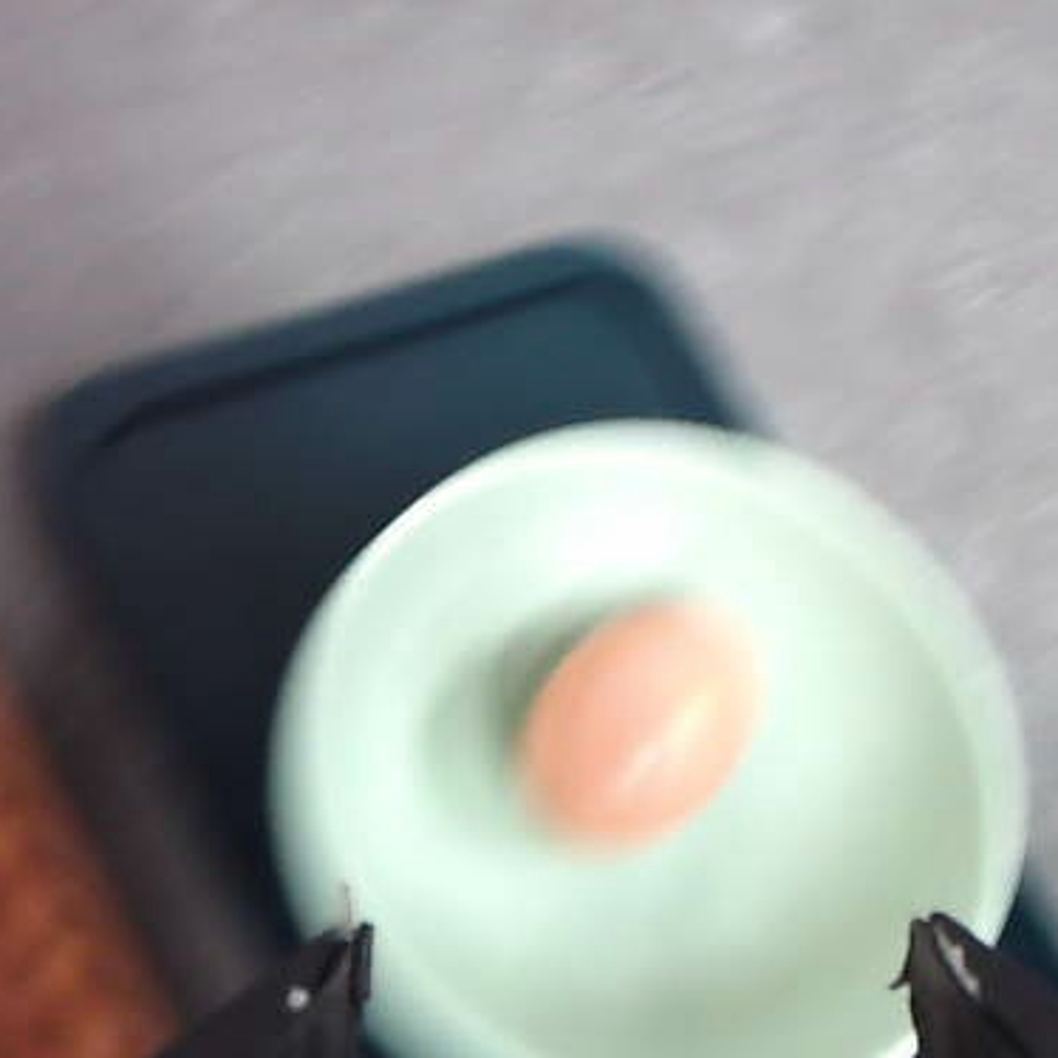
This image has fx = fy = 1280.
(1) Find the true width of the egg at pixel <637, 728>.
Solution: 2.4 inches.
